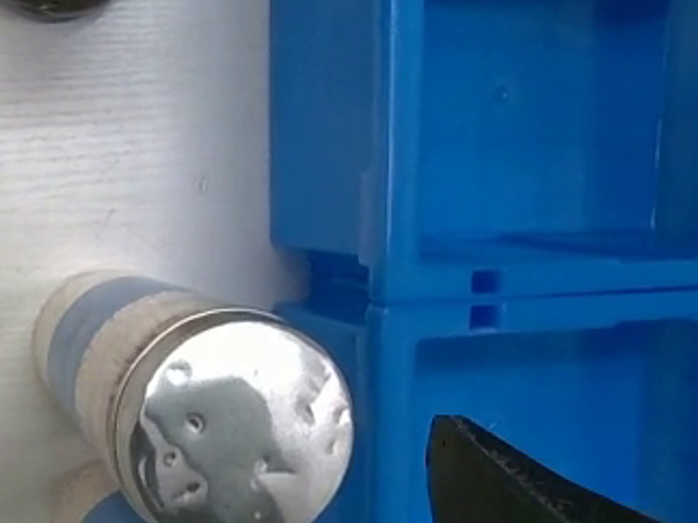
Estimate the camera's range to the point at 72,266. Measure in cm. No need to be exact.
around 31 cm

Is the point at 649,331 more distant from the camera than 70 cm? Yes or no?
no

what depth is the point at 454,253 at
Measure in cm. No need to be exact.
around 31 cm

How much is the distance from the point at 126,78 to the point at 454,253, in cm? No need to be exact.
around 14 cm

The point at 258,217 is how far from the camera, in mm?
around 350 mm

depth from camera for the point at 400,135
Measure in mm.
around 250 mm

